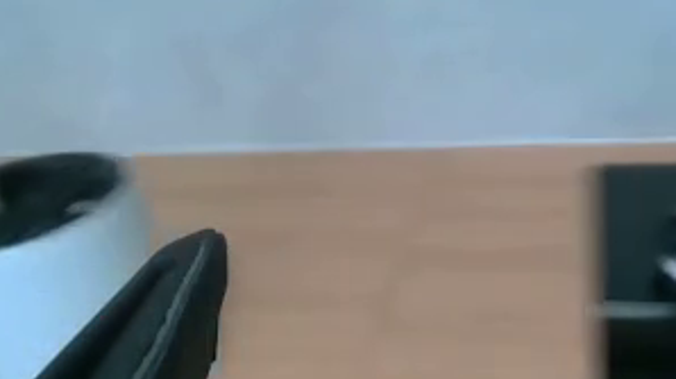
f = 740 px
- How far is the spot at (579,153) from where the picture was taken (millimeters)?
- 846 mm.
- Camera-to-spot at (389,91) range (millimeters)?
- 1002 mm.
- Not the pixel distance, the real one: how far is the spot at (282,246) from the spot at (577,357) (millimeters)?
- 335 mm.
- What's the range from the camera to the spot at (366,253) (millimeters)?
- 743 mm.
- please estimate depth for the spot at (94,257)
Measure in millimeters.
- 509 mm.
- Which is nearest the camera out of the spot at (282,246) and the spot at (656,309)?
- The spot at (656,309).
